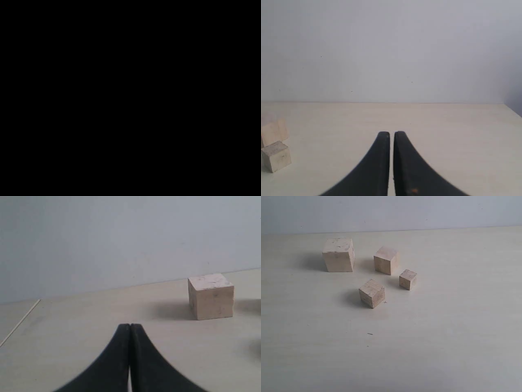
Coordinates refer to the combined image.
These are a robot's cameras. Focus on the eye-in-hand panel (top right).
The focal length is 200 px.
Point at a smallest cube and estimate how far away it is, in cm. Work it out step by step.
Pixel: (276, 156)
Opposite edges: (271, 144), (281, 168)
Apparent size = sqrt((281 - 271)^2 + (168 - 144)^2) = 26 px
Real size: about 5.4 cm
Depth = focal length * real size / apparent size = 200 * 5.4 / 26 = 41.5 cm
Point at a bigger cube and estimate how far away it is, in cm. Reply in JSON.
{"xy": [274, 130], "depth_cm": 48.1}
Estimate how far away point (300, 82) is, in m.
0.676
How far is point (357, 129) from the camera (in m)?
0.547
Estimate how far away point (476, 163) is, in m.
0.439
